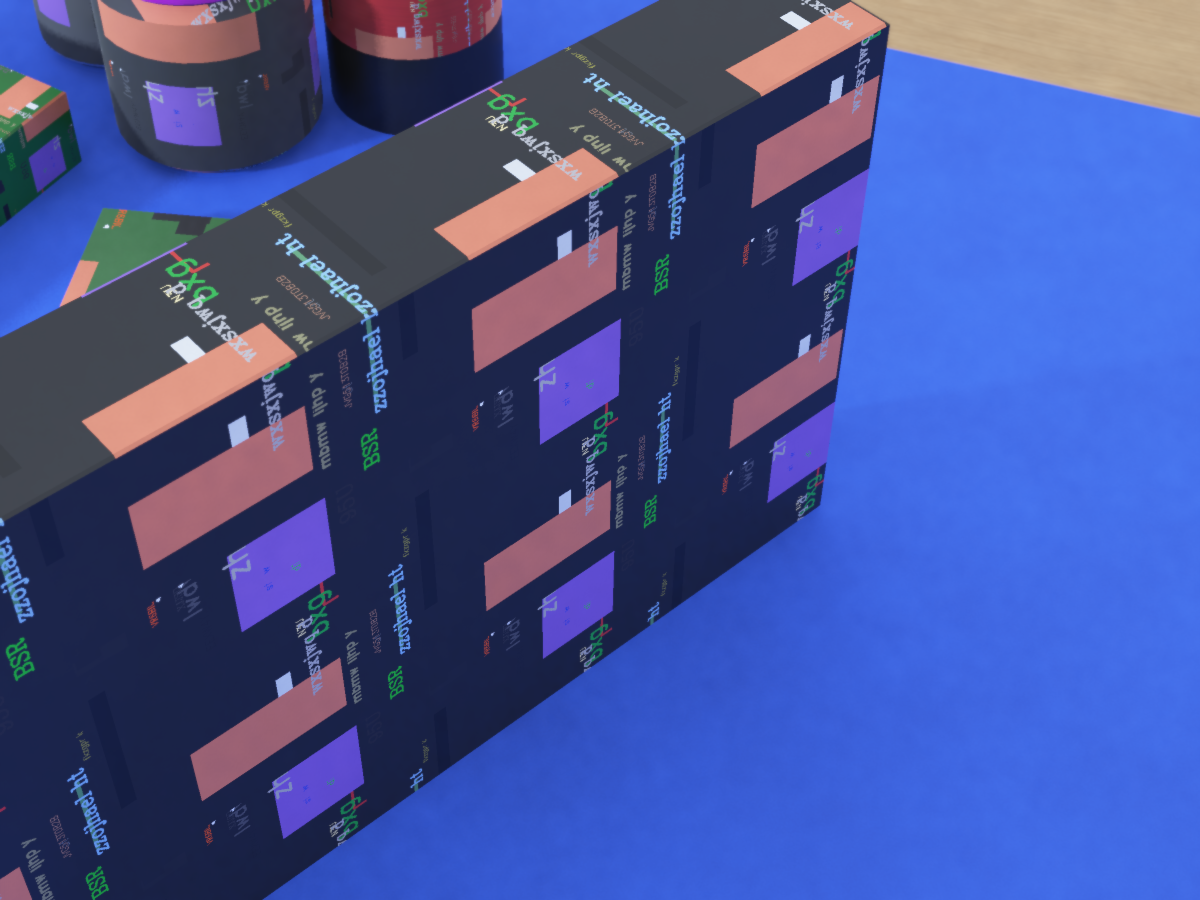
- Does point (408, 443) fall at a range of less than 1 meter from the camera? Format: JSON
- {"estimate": true}
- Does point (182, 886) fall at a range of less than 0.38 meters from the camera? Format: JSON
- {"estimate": false}
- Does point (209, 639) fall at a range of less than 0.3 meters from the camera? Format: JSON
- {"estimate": false}
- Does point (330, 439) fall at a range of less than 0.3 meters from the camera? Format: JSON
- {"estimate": false}
